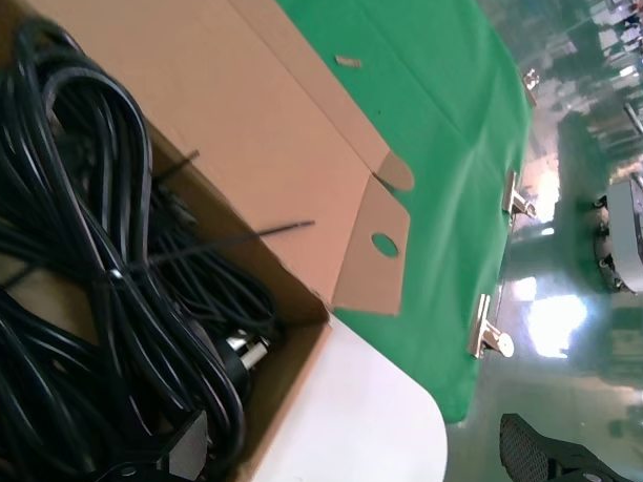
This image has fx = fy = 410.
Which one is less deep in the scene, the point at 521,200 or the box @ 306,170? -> The box @ 306,170 is in front.
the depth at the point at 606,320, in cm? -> Roughly 278.3 centimeters from the viewpoint.
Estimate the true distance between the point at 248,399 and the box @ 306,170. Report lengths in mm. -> Looks like 155 millimeters.
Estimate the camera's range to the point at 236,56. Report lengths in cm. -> Estimated at 29.4 centimeters.
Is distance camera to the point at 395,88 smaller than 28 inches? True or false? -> true
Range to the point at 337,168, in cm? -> 33.1 centimeters.
